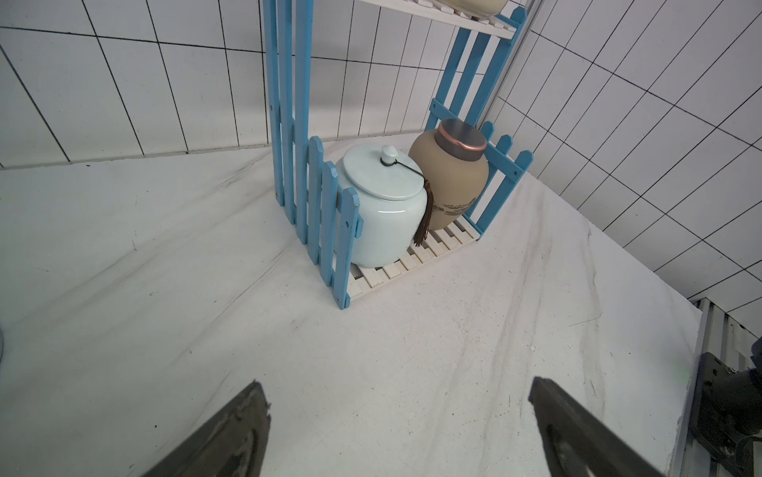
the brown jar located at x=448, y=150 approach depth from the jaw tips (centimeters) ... 30.2
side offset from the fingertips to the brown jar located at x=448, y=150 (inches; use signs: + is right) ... 2.9
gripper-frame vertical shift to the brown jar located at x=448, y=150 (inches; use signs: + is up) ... 1.1
